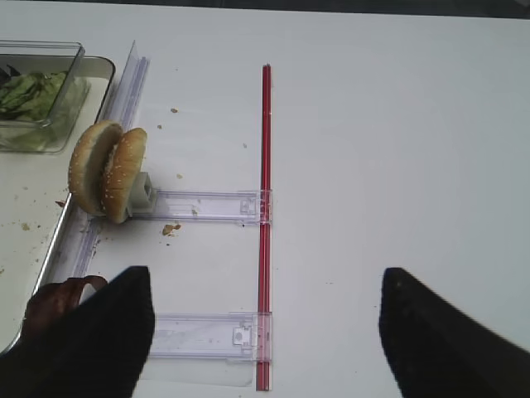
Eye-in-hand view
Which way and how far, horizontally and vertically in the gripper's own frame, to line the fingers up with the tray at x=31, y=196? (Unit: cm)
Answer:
23.4 centimetres to the left and 8.6 centimetres down
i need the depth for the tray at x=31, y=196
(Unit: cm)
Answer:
40.9 centimetres
